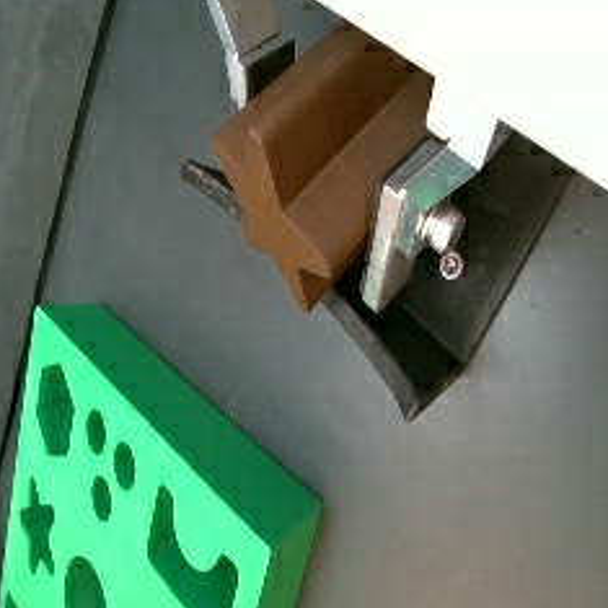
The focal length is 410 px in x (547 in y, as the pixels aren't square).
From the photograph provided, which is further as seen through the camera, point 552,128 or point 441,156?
point 441,156

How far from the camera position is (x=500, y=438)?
6.96 inches

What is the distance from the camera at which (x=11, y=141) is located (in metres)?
0.33

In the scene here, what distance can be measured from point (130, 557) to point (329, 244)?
0.20m

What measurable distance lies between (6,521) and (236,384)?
361 millimetres

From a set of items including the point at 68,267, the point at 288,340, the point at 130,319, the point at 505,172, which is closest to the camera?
the point at 505,172

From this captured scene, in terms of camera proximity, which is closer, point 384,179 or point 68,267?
point 384,179

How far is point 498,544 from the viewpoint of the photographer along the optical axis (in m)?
0.18

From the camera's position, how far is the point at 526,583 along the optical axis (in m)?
0.17

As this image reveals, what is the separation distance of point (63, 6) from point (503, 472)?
0.38 meters

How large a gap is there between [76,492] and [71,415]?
0.06 metres

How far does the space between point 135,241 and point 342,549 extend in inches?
8.68

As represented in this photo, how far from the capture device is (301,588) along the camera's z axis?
23.2 centimetres

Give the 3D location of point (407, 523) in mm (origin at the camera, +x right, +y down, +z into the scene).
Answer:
(51, 81, 199)

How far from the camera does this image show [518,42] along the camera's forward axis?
2.50 inches

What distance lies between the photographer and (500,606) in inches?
6.99

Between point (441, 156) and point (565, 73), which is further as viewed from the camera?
point (441, 156)

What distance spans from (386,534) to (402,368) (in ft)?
0.34

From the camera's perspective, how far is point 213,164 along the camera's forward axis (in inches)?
10.36

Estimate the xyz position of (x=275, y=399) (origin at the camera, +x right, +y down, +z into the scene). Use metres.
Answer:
(-0.017, 0.042, 0.240)

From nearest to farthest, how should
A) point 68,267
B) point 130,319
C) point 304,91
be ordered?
point 304,91 < point 130,319 < point 68,267

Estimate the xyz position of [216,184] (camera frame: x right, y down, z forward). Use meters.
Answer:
(-0.038, -0.038, 0.172)

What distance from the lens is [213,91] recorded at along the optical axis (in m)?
0.26
